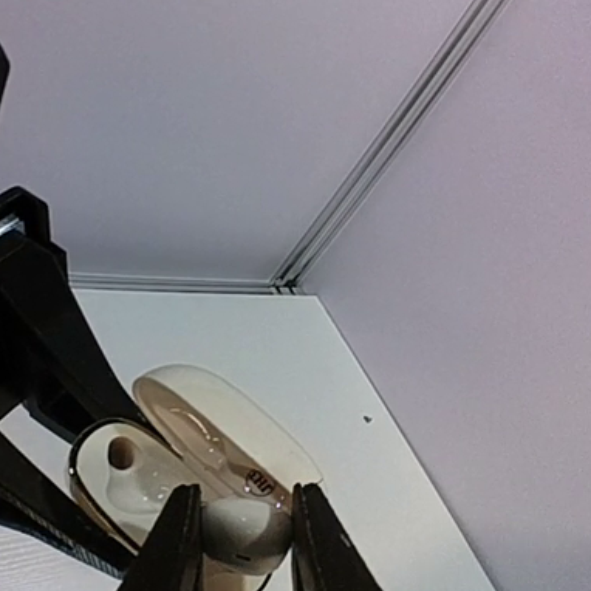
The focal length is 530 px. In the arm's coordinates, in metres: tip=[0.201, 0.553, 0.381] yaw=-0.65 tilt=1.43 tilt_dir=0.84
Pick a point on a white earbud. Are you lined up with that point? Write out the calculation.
White earbud: pixel (248, 529)
Where the gripper would land if lowered vertically: (244, 507)
Offset right in the image ~ -0.004 m
Offset up in the image ~ -0.009 m
Image right, in the arm's axes = (cos(yaw), sin(yaw)) = (cos(-0.65), sin(-0.65)) = (0.796, -0.605)
Image up, in the arm's axes = (-sin(yaw), cos(yaw)) = (0.605, 0.796)
Move = offset right * image right + offset up * image up = -0.004 * (0.796, -0.605) + (-0.009) * (0.605, 0.796) = (-0.009, -0.005) m
New position = tip + move = (0.201, 0.553) + (-0.009, -0.005) = (0.192, 0.548) m
Distance to move = sqrt((-0.009)**2 + (-0.005)**2) = 0.010 m
Lined up (within 0.02 m)? 0.010 < 0.02, so yes
